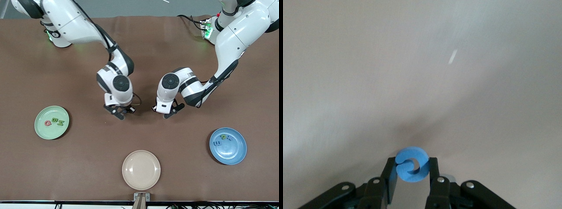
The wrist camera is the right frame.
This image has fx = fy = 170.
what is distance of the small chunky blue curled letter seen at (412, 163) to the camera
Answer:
It's roughly 14.7 centimetres from the lens.
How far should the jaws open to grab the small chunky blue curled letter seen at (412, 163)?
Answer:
About 2.9 centimetres, judging by the image.
